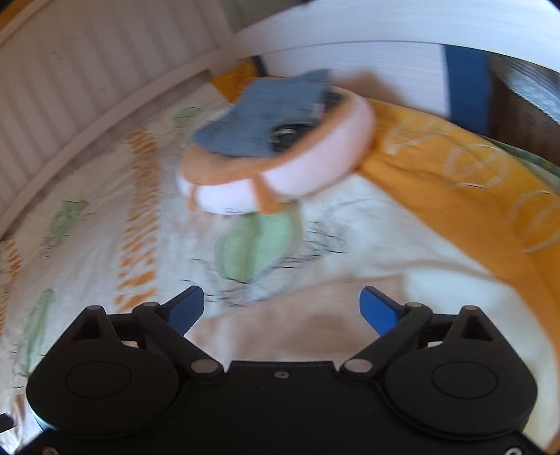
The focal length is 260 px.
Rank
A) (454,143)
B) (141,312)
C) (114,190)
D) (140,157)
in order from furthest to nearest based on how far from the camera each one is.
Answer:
(140,157), (114,190), (454,143), (141,312)

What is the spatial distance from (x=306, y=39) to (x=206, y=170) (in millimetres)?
434

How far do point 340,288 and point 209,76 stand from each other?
1.15 metres

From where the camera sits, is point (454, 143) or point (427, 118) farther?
point (427, 118)

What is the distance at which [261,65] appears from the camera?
799 mm

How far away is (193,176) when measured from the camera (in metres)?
0.40

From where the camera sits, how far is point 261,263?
11.88 inches

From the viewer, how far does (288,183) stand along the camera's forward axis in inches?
12.27

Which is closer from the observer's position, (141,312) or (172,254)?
(141,312)

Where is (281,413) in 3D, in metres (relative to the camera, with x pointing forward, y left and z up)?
(0.043, 0.000, -0.037)

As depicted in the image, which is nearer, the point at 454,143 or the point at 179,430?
the point at 179,430

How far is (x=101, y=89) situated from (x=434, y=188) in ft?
4.14

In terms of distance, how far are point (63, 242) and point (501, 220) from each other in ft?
3.49

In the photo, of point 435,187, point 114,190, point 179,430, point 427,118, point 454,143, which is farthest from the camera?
point 114,190

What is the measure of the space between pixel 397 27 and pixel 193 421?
497mm

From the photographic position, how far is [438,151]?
0.924ft

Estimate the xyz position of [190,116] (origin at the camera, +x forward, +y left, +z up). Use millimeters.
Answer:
(884, 352, 429)

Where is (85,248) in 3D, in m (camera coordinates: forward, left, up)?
(0.533, 0.508, -0.048)

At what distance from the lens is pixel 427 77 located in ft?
1.08

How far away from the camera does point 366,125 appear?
0.33 meters

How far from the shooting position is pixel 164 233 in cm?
43.0

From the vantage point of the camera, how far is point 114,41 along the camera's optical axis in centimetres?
73.2

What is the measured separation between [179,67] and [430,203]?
1.13 meters
